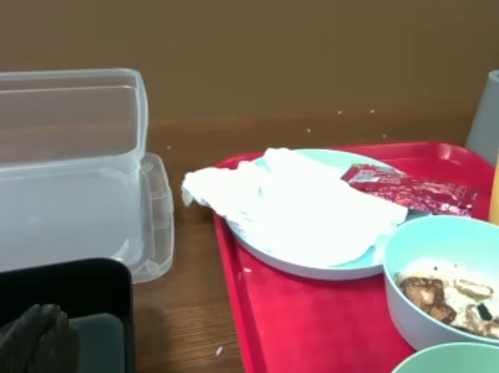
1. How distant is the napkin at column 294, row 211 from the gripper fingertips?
About 29.3 centimeters.
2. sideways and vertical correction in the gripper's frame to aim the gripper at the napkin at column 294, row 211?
Left 0.8 centimeters; down 13.4 centimeters.
